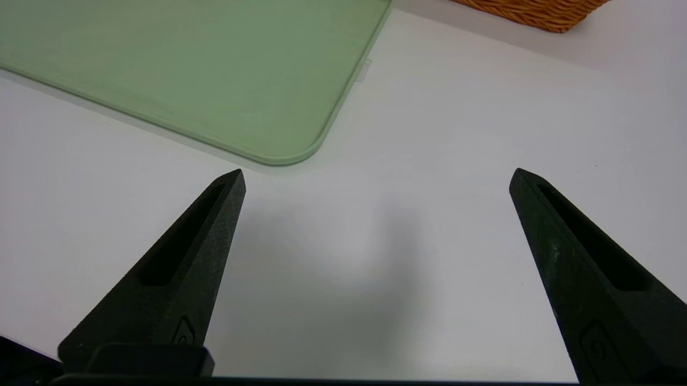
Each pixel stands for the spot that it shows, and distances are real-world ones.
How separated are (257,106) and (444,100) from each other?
0.152m

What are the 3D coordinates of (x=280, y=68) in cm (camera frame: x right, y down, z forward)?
(-5.4, -10.4, 28.5)

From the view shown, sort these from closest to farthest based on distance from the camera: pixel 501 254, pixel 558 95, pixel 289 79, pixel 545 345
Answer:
pixel 545 345, pixel 501 254, pixel 289 79, pixel 558 95

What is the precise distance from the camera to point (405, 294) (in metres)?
0.206

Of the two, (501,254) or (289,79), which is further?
(289,79)

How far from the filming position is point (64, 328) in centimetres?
18.0

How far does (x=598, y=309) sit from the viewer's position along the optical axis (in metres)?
0.072

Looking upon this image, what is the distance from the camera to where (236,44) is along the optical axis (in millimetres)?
295

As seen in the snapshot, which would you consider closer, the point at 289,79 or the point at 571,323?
the point at 571,323

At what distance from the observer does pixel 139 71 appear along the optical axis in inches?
10.62

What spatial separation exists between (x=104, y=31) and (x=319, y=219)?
24.6cm

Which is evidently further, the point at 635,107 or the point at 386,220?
the point at 635,107

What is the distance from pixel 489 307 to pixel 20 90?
0.357 metres

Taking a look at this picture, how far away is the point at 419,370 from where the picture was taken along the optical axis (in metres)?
0.187

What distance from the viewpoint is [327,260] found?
0.695 ft

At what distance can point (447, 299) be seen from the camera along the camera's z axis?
20.7 centimetres

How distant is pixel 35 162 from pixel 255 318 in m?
0.181

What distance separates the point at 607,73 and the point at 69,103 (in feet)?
1.506

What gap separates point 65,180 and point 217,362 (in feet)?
0.505

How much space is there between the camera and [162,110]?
253 millimetres

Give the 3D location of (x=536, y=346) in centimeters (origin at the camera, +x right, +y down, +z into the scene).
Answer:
(11.0, 8.7, 19.9)

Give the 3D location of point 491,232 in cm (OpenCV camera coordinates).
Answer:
(9.7, 2.5, 23.2)

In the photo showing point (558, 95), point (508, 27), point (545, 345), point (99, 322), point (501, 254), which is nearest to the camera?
point (99, 322)
